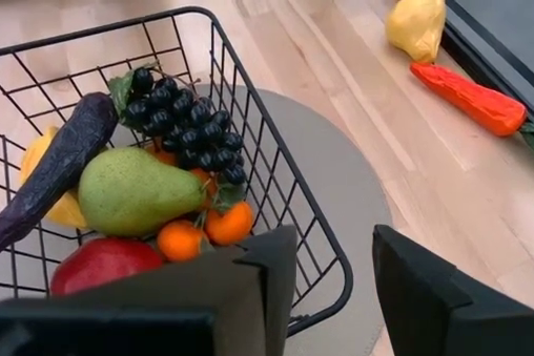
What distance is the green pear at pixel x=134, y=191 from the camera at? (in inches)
I'd estimate 10.4in.

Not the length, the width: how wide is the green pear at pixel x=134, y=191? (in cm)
9.8cm

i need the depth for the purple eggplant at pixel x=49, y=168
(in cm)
25.5cm, roughly.

